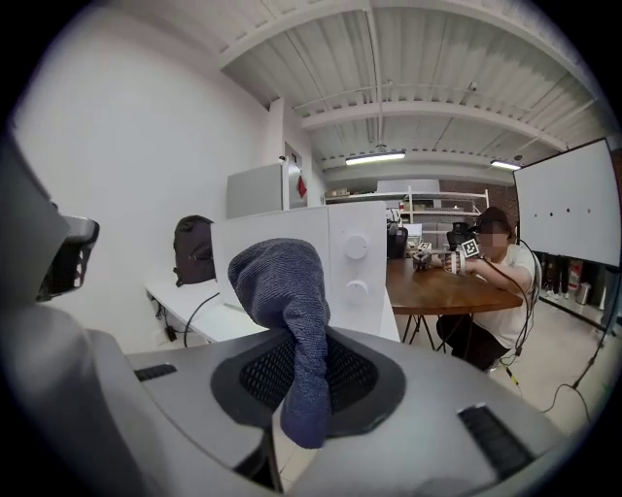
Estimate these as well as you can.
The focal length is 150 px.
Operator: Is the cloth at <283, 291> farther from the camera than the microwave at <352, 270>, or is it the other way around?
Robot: microwave
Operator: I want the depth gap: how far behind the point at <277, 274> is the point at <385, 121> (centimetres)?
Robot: 180.3
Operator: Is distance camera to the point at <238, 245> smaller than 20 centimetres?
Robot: No
